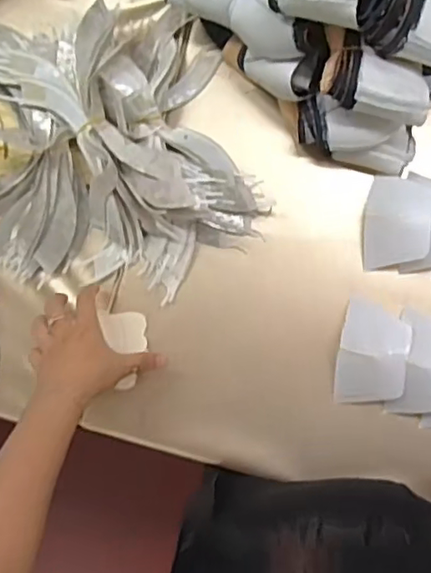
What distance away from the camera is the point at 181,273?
2.155ft

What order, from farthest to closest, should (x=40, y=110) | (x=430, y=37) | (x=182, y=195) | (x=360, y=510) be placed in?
(x=40, y=110) → (x=182, y=195) → (x=430, y=37) → (x=360, y=510)

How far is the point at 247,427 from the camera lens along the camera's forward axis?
65.5 centimetres

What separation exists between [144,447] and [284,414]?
0.153m

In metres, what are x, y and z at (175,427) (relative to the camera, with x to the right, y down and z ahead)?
(-0.041, 0.149, 0.659)

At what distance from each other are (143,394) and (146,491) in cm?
9.6

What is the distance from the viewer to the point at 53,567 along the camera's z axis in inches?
21.18

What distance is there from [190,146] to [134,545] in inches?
15.53

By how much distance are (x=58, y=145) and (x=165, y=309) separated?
213 millimetres

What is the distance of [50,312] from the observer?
2.026 ft

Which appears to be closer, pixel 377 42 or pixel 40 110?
pixel 377 42

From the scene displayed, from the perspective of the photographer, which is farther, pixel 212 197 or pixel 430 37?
pixel 212 197

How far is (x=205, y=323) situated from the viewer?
26.01 inches

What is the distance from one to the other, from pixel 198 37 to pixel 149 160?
18.1 centimetres

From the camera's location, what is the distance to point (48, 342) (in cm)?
61.1

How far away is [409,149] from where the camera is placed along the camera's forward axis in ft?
2.010

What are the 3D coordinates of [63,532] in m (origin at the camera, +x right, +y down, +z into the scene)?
(-0.135, 0.219, 0.567)

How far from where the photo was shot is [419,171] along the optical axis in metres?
0.632

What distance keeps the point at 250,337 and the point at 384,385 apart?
5.90 inches

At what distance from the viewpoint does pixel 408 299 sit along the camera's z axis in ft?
2.028

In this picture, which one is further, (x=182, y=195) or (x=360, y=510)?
(x=182, y=195)

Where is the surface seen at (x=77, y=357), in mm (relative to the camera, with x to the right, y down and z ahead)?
(-125, 62, 556)

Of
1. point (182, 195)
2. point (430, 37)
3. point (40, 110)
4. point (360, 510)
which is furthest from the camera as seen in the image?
point (40, 110)
